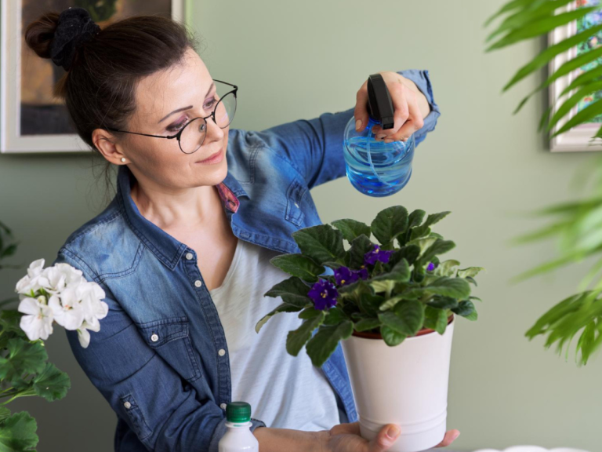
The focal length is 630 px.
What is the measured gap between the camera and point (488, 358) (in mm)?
1501

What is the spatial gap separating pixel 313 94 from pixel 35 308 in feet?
2.98

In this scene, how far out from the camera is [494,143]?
146 cm

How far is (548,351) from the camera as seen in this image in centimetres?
147

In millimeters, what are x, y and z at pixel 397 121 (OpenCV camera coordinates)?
(174, -190, 1140)

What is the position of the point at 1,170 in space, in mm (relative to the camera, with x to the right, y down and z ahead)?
(-872, -161, 1812)

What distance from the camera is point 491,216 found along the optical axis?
58.5 inches

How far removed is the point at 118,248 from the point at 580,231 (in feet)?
3.52

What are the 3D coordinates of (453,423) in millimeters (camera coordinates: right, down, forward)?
(371, 480, 1531)

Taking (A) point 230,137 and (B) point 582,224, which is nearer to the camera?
(B) point 582,224

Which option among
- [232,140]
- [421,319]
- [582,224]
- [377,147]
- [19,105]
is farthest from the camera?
[19,105]

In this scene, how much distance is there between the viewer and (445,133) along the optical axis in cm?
149

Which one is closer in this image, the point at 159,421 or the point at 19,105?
the point at 159,421

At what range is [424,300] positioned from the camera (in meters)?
0.84

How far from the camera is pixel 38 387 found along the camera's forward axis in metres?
0.91

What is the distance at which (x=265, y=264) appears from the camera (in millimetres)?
1342

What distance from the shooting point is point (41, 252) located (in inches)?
71.5

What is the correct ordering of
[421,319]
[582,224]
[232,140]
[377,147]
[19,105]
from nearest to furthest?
[582,224] → [421,319] → [377,147] → [232,140] → [19,105]

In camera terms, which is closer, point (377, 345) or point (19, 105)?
point (377, 345)

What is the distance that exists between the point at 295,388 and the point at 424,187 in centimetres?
57

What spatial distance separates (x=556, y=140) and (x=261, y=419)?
34.9 inches

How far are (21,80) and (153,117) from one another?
740mm

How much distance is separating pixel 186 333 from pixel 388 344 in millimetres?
643
